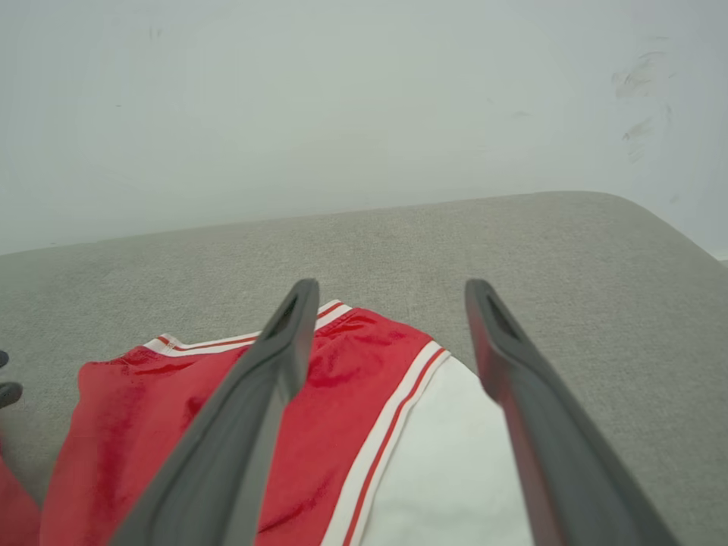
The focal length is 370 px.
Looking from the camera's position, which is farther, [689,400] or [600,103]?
[600,103]

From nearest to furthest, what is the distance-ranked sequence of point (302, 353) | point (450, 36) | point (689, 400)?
point (302, 353) → point (689, 400) → point (450, 36)

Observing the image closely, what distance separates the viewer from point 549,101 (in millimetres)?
575

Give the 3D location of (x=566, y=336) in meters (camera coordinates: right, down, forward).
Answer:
(0.156, 0.049, 0.276)

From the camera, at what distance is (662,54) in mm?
529

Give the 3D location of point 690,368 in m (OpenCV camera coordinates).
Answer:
(0.232, 0.068, 0.243)

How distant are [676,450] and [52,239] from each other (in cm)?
98.4

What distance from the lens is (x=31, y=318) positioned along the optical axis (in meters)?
0.392

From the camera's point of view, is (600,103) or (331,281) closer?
(331,281)

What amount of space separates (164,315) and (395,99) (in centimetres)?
45.4

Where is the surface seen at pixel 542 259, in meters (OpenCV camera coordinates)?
(0.177, -0.013, 0.357)

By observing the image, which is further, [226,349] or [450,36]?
[450,36]

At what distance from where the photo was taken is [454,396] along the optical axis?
241 millimetres

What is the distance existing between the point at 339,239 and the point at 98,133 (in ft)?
1.626

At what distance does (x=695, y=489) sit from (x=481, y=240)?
0.878 ft

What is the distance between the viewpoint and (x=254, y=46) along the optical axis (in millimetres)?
550

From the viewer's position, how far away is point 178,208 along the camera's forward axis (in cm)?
70.1

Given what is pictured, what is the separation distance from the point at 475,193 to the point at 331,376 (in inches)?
19.98

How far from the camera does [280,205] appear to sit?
0.689 meters

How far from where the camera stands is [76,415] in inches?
10.18

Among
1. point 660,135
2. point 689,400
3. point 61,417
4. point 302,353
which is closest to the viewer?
point 302,353

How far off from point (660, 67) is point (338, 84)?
1.672ft

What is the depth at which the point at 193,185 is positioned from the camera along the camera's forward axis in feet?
2.212
